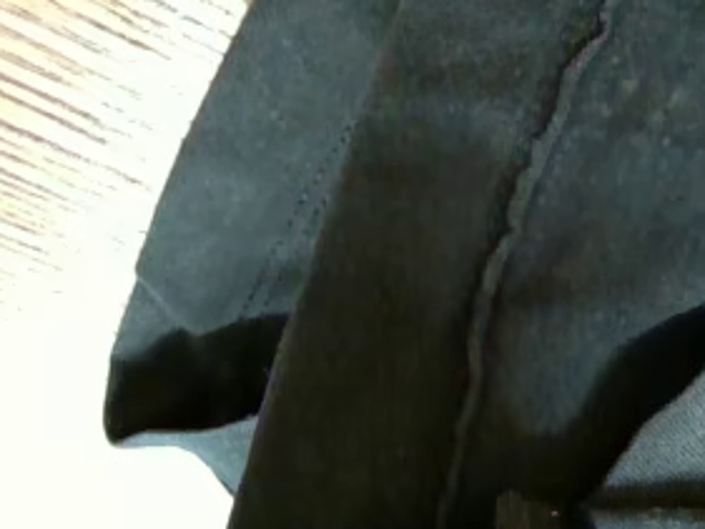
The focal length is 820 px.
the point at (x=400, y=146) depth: 12.7cm
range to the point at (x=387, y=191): 12.9cm
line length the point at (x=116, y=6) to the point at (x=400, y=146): 4.5cm
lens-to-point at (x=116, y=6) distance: 12.7cm
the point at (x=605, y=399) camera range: 13.7cm
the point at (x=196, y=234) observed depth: 15.0cm
